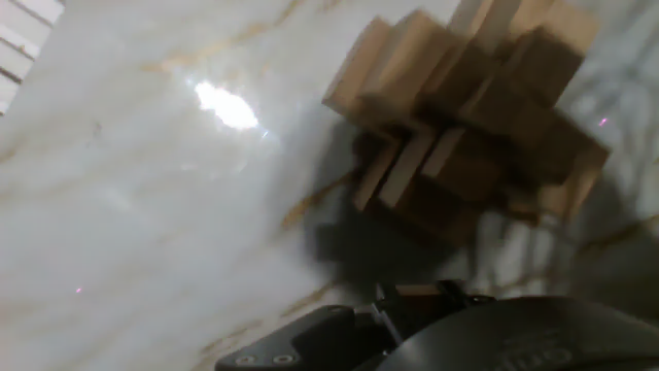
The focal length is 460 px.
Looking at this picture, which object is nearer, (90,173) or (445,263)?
(90,173)

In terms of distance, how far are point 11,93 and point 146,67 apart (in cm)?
10.9

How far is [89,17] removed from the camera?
0.382m

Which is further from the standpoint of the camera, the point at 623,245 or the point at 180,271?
the point at 623,245

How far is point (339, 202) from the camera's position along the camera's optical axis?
42.2 cm

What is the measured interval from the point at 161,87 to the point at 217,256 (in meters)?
0.153

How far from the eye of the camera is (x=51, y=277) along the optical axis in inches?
15.62

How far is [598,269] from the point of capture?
0.461 metres

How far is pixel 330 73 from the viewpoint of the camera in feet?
1.344

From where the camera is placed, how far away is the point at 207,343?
41.8 centimetres

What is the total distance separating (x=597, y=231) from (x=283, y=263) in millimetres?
306

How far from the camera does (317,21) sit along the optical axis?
1.325 feet

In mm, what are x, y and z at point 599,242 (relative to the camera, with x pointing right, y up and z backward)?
(258, -54, -459)

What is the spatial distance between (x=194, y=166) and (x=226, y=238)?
2.71 inches

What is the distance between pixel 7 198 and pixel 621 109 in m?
0.555

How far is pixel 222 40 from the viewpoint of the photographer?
15.59 inches

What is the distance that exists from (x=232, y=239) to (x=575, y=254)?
12.94 inches

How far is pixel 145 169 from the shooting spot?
0.399 metres

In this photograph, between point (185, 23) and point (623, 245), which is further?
point (623, 245)

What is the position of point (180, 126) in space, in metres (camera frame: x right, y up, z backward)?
(-0.133, 0.052, -0.399)

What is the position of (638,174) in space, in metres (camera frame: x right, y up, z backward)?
(0.296, 0.012, -0.456)
